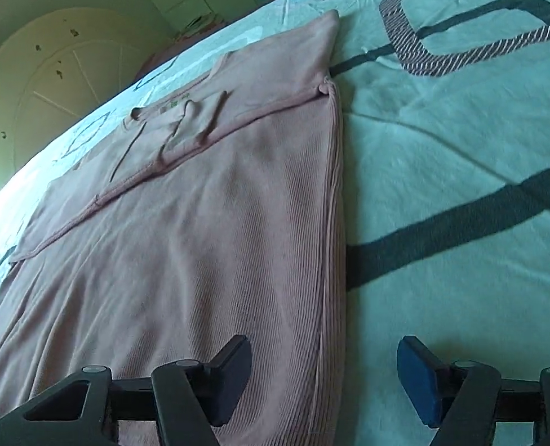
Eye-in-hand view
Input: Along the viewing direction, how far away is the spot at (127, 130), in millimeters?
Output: 606 mm
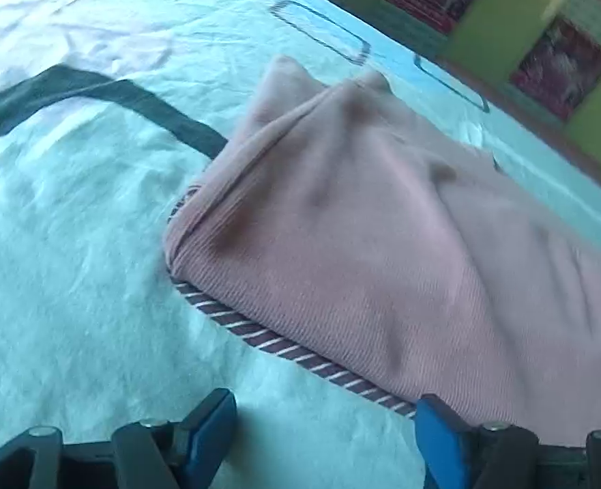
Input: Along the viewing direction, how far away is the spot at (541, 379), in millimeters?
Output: 234 mm
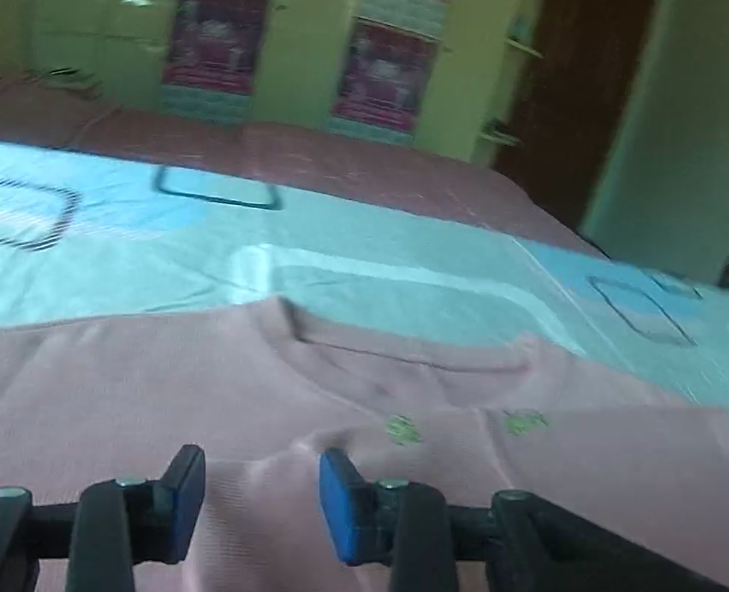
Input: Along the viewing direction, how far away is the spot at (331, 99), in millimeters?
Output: 2455 mm
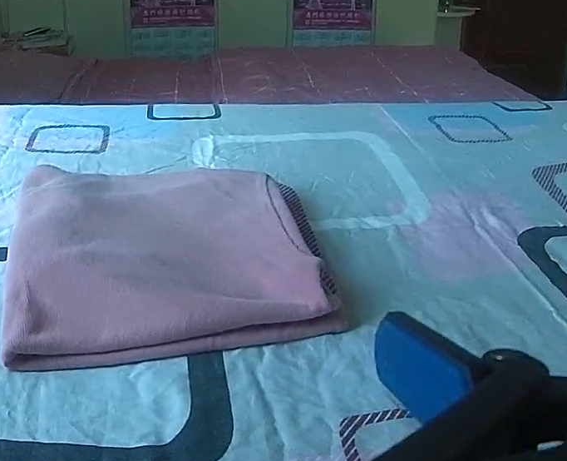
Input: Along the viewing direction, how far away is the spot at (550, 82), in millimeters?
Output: 3713 mm
